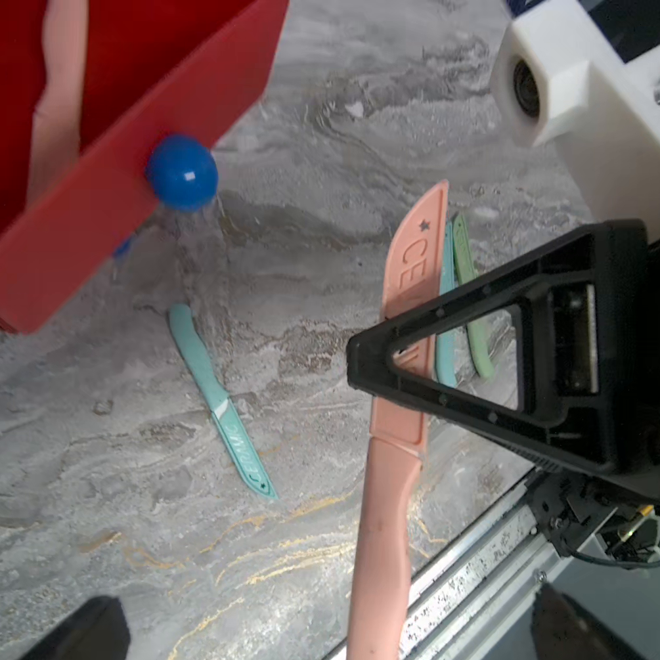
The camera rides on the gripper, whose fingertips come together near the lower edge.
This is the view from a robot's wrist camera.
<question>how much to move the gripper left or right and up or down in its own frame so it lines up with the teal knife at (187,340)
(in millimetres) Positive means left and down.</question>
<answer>(120, 53)</answer>
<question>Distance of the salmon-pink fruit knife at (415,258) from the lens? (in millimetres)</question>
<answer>170</answer>
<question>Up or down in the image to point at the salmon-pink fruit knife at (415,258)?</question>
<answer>up</answer>
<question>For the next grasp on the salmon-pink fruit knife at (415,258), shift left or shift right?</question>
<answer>right</answer>
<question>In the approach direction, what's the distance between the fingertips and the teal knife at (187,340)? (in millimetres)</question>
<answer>272</answer>
